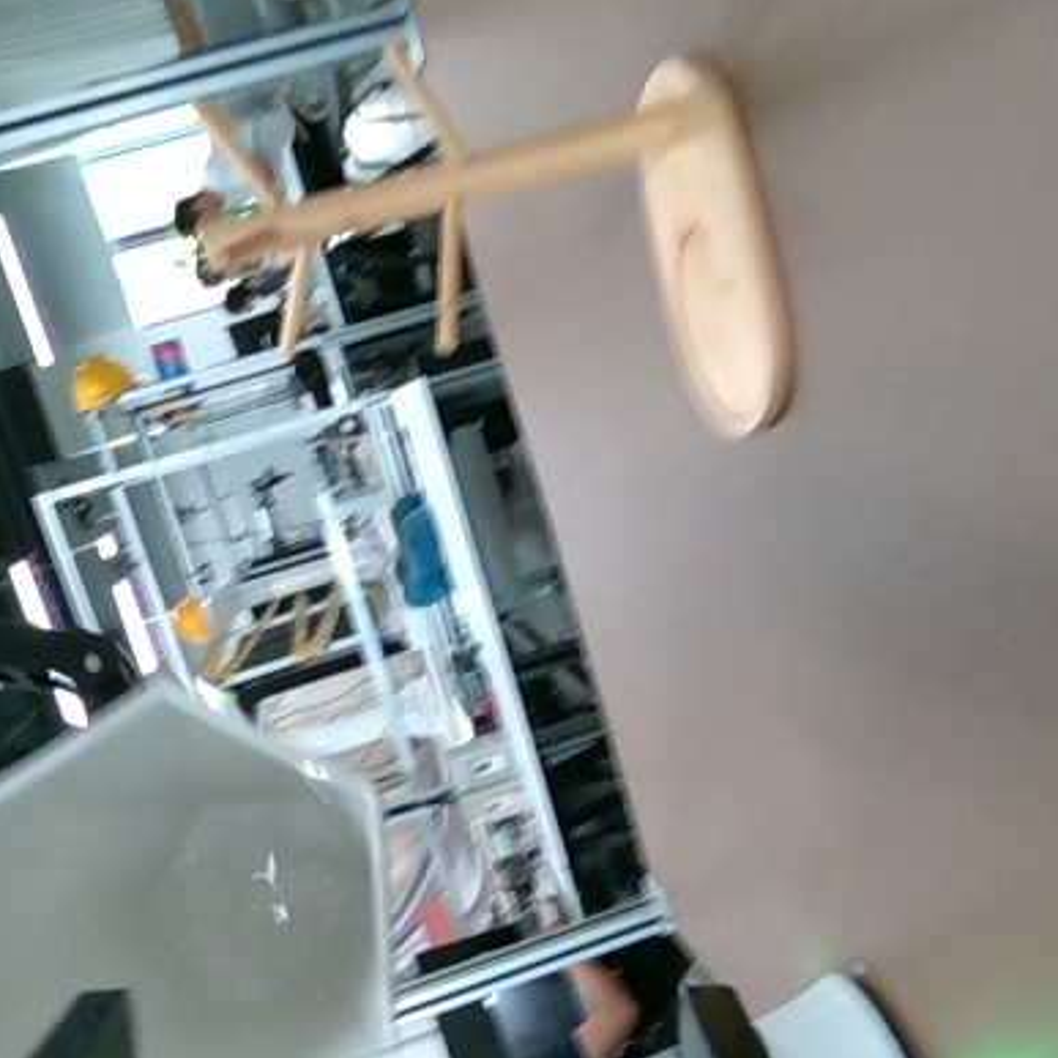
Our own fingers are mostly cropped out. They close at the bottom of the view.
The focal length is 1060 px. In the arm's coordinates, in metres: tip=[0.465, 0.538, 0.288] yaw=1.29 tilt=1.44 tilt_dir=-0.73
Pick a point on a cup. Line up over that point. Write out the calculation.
Cup: at (146, 889)
Going straight down, the gripper lands: right of the picture
Offset right in the picture ≈ -0.033 m
Offset up in the picture ≈ -0.006 m
Picture right, in the arm's axes = (cos(yaw), sin(yaw)) = (cos(1.29), sin(1.29)) = (0.277, 0.961)
Picture up, in the arm's axes = (-sin(yaw), cos(yaw)) = (-0.961, 0.277)
Move = offset right * picture right + offset up * picture up = -0.033 * (0.277, 0.961) + (-0.006) * (-0.961, 0.277) = (-0.003, -0.033) m
Goal = tip + move = (0.465, 0.538) + (-0.003, -0.033) = (0.462, 0.505) m
Distance to move = sqrt((-0.003)^2 + (-0.033)^2) = 0.033 m
Lined up before moving (within 0.02 m)? 0.033 >= 0.02, so no
